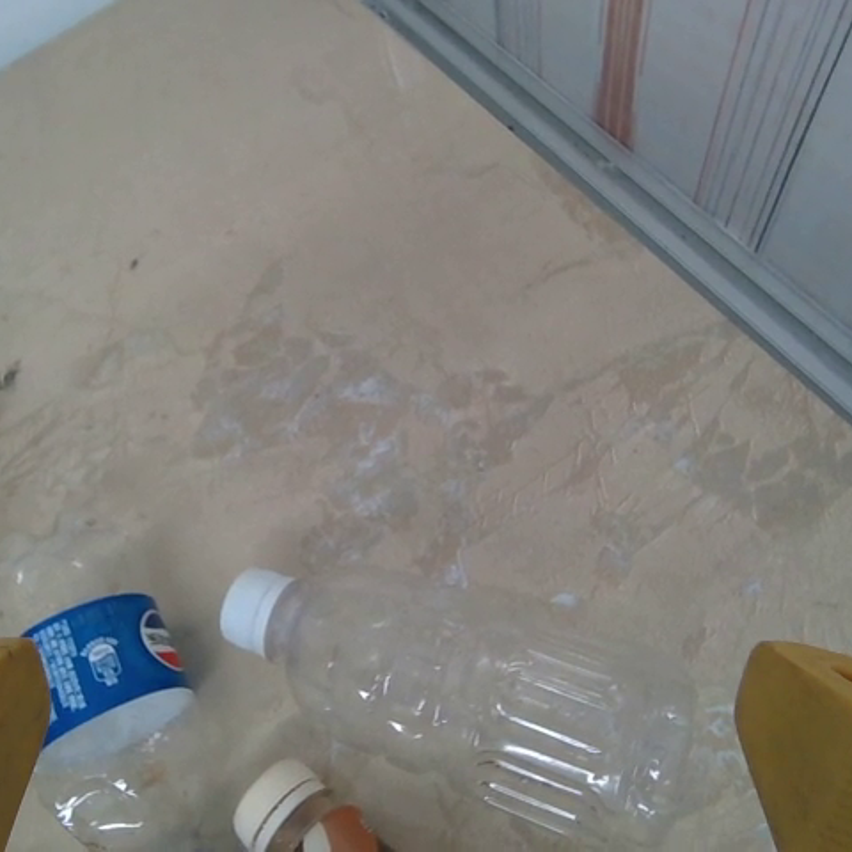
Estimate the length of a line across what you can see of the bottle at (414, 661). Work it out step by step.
True size: about 15.9 cm
Edge pixels: (233, 584), (679, 775)
Size in the image = sqrt((679 - 233)^2 + (775 - 584)^2) = 485 px
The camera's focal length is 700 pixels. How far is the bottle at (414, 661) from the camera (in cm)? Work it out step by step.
Distance from the camera = focal length * true size / size in the image = 700 * 15.9 / 485 = 22.9 cm
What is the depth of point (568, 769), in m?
0.204
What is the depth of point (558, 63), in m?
0.439
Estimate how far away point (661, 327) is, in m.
0.320
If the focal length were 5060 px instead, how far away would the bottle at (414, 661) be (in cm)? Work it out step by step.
Distance from the camera = focal length * true size / size in the image = 5060 * 15.9 / 485 = 165.9 cm
